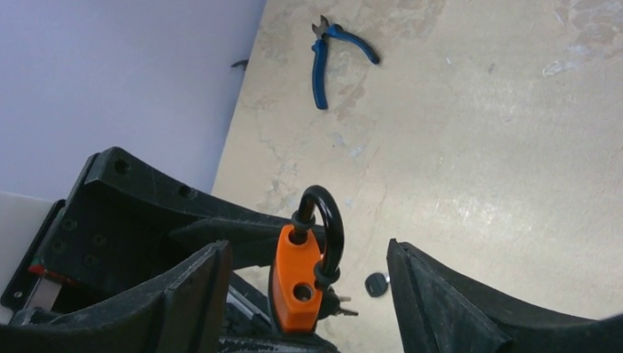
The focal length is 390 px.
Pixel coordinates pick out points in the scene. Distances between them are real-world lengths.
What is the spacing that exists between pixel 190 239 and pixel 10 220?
0.077m

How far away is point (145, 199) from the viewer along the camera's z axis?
182mm

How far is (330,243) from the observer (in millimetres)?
140

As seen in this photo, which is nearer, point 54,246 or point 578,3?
point 54,246

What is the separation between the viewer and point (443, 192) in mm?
424

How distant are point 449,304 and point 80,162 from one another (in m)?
0.680

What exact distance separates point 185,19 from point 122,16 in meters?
0.106

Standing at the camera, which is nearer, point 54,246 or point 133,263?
point 54,246

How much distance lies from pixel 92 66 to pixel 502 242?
629 millimetres

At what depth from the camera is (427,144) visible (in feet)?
1.466

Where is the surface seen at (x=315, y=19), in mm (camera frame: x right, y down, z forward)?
(6, -258, 629)

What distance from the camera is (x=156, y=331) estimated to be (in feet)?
0.252

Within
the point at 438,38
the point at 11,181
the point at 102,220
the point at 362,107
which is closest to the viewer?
the point at 102,220

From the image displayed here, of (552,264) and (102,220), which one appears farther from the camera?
(552,264)

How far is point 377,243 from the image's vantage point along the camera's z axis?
47.2 cm

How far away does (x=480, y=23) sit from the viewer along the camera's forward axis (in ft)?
1.396

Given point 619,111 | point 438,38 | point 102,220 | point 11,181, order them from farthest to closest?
point 11,181 > point 438,38 > point 619,111 > point 102,220

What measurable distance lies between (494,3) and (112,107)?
58.4 cm

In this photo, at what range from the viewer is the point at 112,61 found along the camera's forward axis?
621 mm

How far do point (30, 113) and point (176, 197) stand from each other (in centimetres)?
52.2

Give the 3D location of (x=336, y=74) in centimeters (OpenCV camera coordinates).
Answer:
(3.7, -15.3, 57.1)

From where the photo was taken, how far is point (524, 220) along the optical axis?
1.191 ft

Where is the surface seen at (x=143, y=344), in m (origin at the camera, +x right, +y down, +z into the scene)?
(-0.031, 0.031, 0.071)
